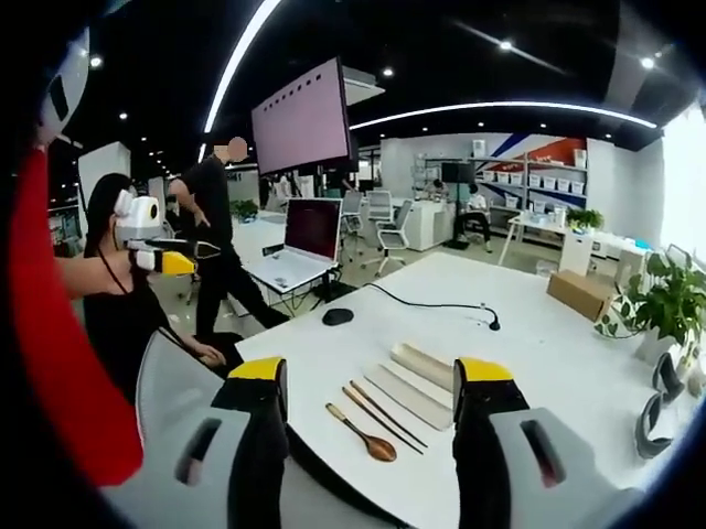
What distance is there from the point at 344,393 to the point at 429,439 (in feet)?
0.690

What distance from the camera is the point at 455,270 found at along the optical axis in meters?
1.104

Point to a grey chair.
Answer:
[177,408]

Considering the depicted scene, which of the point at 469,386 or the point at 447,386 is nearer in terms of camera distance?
the point at 469,386

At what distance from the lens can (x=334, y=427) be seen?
1.185ft

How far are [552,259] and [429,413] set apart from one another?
4.293 meters

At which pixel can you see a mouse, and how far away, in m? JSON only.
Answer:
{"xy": [339, 316], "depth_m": 0.725}

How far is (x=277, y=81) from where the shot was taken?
2.770m

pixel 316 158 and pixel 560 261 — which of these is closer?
pixel 316 158

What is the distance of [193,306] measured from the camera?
222.0 centimetres

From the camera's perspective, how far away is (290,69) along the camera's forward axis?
8.299ft

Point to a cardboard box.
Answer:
(584,293)

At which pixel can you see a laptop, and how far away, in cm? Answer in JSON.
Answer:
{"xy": [296, 251], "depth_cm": 102.2}

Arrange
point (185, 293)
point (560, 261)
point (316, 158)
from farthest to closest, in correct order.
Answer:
1. point (185, 293)
2. point (560, 261)
3. point (316, 158)

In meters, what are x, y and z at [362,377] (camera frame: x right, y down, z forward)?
(-0.005, 0.283, 0.497)

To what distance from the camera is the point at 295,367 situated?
52.4cm

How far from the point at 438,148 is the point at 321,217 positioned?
624.7cm

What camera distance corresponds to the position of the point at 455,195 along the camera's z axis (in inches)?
173.33

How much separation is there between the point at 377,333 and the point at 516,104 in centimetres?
461.1

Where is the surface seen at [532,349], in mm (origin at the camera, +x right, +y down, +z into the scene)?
(480, 265, 501)

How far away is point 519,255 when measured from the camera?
11.484ft

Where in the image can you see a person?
(225, 247)
